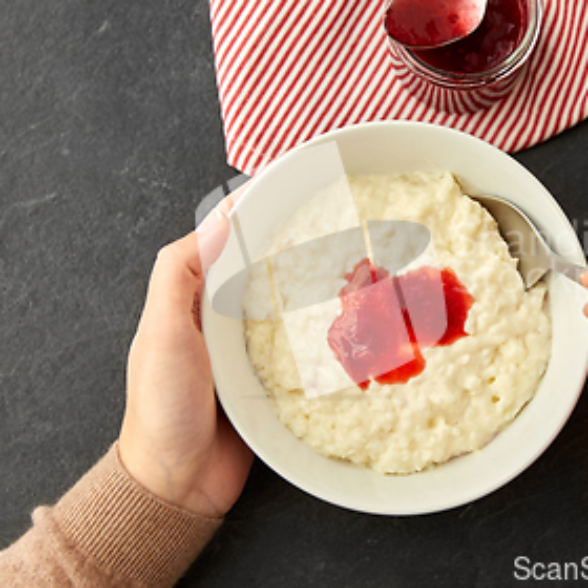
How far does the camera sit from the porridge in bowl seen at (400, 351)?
The camera is 0.412 meters from the porridge in bowl seen at (400, 351).
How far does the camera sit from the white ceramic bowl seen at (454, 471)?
The camera is 0.418 meters from the white ceramic bowl seen at (454, 471).
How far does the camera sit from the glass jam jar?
The camera is 0.430 meters from the glass jam jar.
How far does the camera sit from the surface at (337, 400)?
The camera is 0.416 meters from the surface at (337, 400).
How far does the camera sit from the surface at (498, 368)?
The camera is 0.416 meters from the surface at (498, 368).
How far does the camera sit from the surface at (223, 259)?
The camera is 0.410 meters from the surface at (223, 259).
